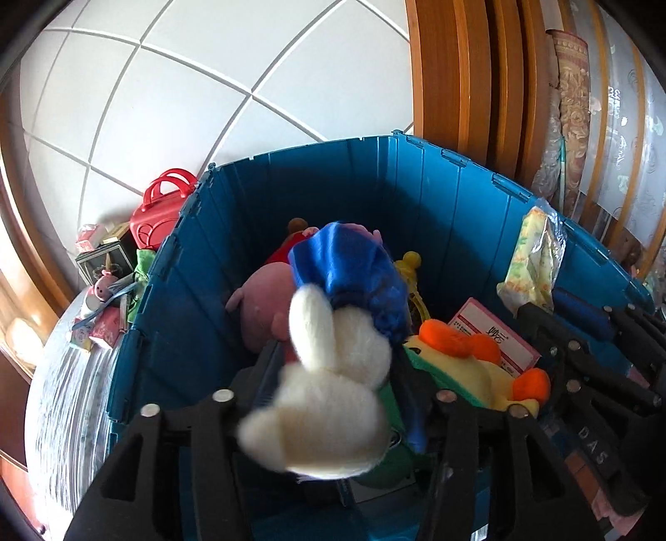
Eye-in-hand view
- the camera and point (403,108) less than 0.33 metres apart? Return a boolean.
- False
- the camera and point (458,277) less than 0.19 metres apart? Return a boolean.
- False
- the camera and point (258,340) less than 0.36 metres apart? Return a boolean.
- True
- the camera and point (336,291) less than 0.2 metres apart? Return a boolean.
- True
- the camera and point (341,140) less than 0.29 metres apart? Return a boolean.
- False
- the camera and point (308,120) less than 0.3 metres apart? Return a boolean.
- False
